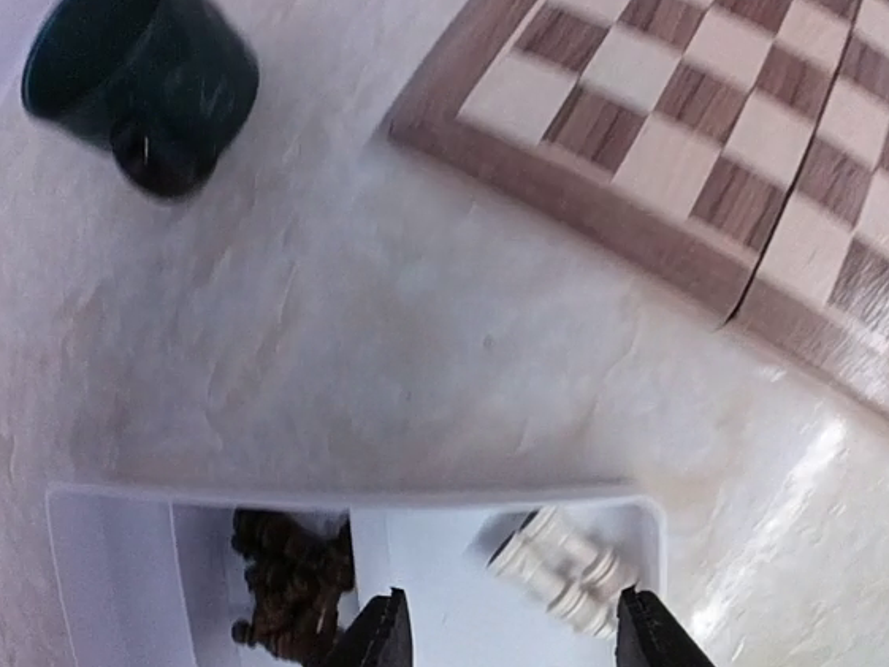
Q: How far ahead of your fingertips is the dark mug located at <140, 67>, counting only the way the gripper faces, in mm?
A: Projected onto the approach axis, the distance from the fingertips to the dark mug located at <140, 67> comes to 121 mm.
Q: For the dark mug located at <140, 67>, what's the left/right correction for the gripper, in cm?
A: In the left-right direction, the dark mug located at <140, 67> is displaced from the claw by 13.3 cm left.
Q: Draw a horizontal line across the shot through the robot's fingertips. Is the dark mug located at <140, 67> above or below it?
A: In the shot, the dark mug located at <140, 67> is above the robot's fingertips.
